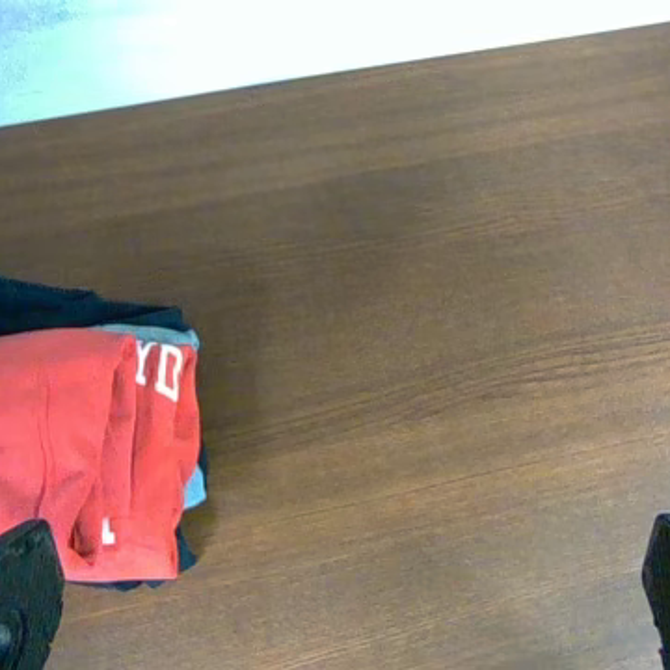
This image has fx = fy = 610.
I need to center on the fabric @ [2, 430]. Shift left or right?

Left, no doubt.

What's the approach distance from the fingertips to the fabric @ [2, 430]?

Something like 271 millimetres.

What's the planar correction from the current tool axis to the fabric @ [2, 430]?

Move the gripper 244 millimetres to the left and 169 millimetres down.

